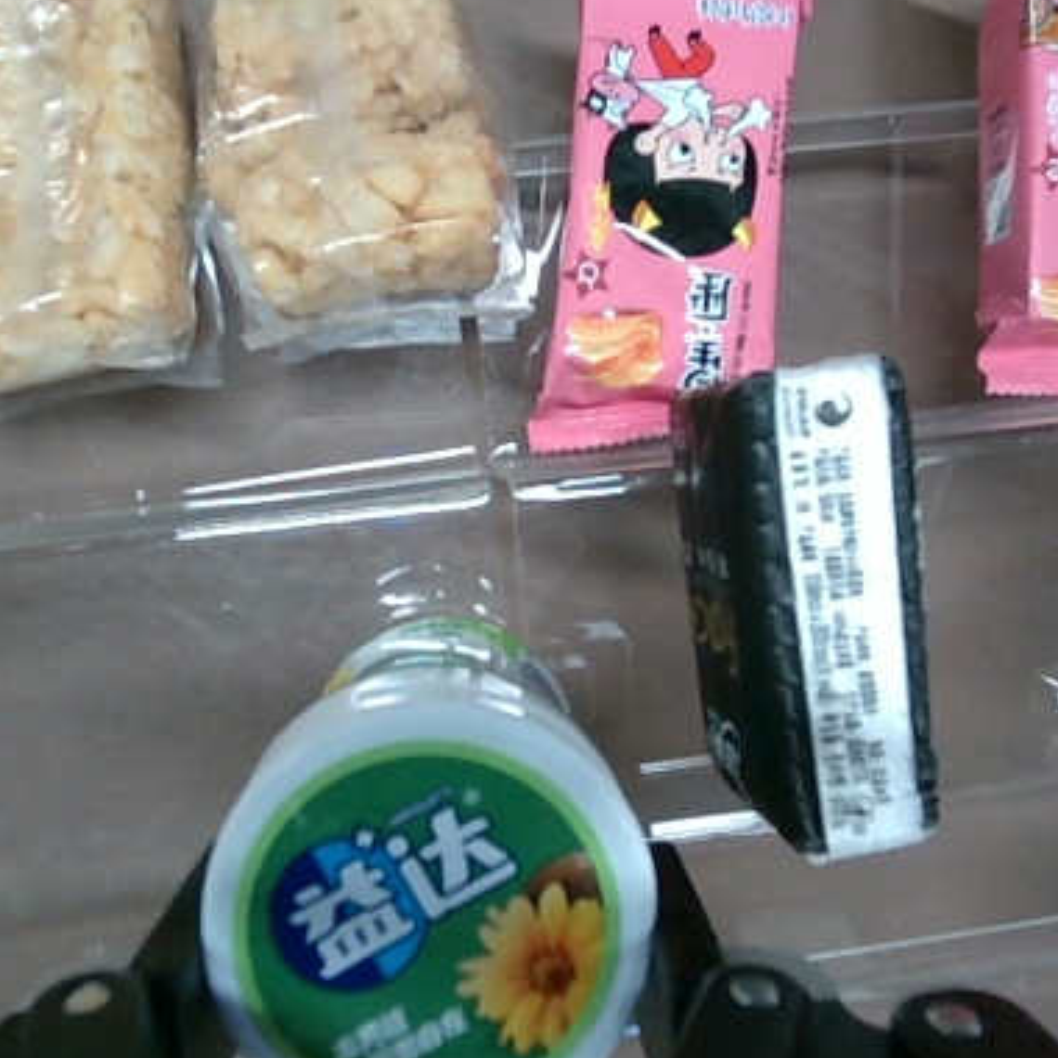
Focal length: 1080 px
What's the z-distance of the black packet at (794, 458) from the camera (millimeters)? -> Around 158mm.
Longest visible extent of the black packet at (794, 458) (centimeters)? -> Best guess, 7.4cm.
